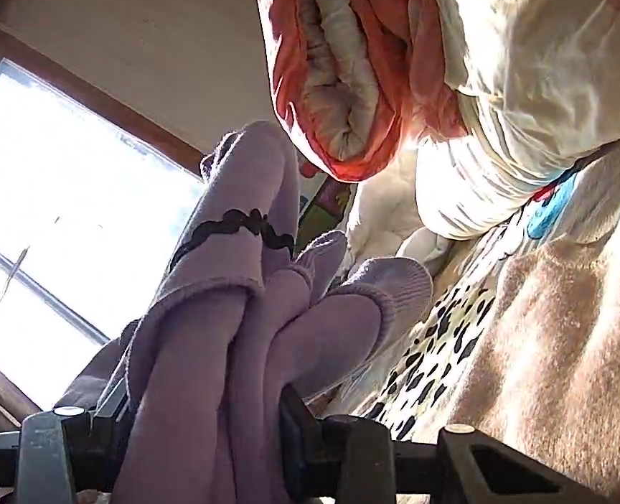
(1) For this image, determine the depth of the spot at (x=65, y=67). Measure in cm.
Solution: 171.3 cm
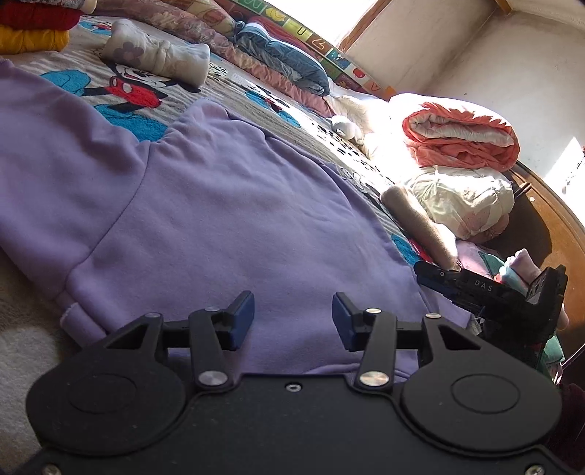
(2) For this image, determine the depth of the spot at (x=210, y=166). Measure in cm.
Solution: 23.5 cm
